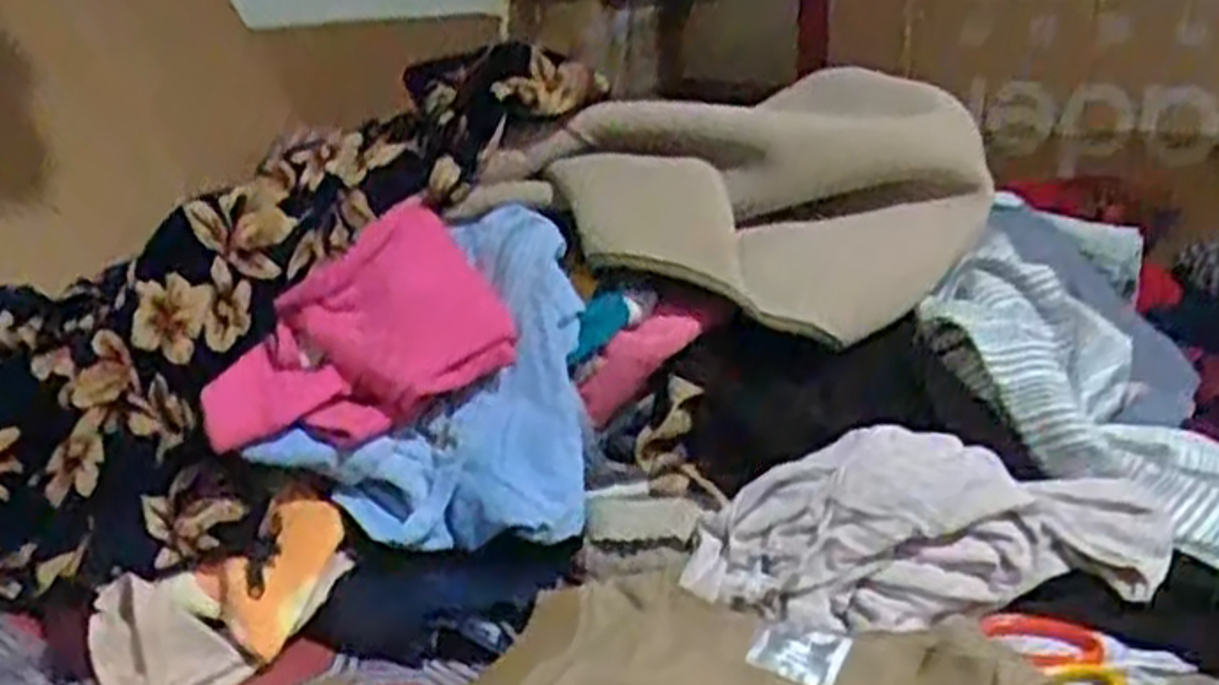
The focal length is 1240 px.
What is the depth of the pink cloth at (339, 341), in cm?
83.6
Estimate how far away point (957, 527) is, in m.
0.731
